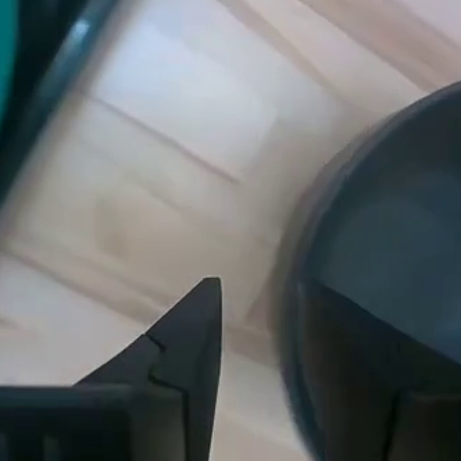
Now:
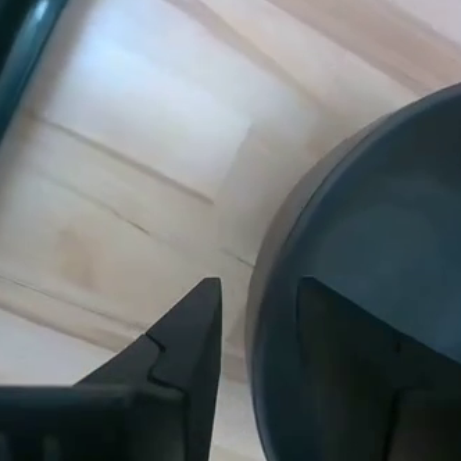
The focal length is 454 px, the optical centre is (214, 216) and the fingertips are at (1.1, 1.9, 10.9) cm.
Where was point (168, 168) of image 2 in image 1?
[199, 148]
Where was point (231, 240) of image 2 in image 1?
[254, 220]
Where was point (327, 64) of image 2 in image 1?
[349, 61]
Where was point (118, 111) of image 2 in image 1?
[158, 93]
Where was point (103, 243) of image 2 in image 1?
[136, 215]
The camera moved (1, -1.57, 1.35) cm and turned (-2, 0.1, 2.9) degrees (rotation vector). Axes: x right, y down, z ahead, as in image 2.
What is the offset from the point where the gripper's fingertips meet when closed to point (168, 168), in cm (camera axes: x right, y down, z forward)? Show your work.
In image 1: (199, 148)
Lens distortion: small
Without the rotation = (199, 148) rotated by (2, -0.1, -2.9) degrees = (194, 133)
Shift in y = 133 - 168 = -35 px
Pixels from centre = 133 - 216 = -83 px
Depth = (focal length * move down - pixels from centre * move ahead) / shift = (454 * (-1.57) - (-83) * 1.35) / (-35) = (-712.78 - (-112.05)) / (-35) = -600.73 / (-35) = 17.2 cm
Right of the camera = (x - centre x) * depth / focal length = (168 - 214) * 17.2 / 454 = -1.7 cm
Down from the camera = (y - centre y) * depth / focal length = (168 - 216) * 17.2 / 454 = -1.8 cm
Offset = (right, down, depth) - fingertips = (-1.7, -1.8, 17.2) - (1.1, 1.9, 10.9) = (-2.8, -3.7, 6.3) cm
Would closing now pinch that exact spot? no
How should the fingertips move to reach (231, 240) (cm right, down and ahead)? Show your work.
In image 1: (254, 220)
Lens distortion: small
Without the rotation = (254, 220) rotated by (2, -0.1, -2.9) degrees = (253, 202)
Shift in y = 202 - 240 = -38 px
Pixels from centre = 202 - 216 = -14 px
Depth = (focal length * move down - pixels from centre * move ahead) / shift = (454 * (-1.57) - (-14) * 1.35) / (-38) = (-712.78 - (-18.9)) / (-38) = -693.88 / (-38) = 18.3 cm
Right of the camera = (x - centre x) * depth / focal length = (231 - 214) * 18.3 / 454 = 0.7 cm
Down from the camera = (y - centre y) * depth / focal length = (240 - 216) * 18.3 / 454 = 1.0 cm
Offset = (right, down, depth) - fingertips = (0.7, 1.0, 18.3) - (1.1, 1.9, 10.9) = (-0.4, -0.9, 7.4) cm
Would closing now pinch that exact spot? no
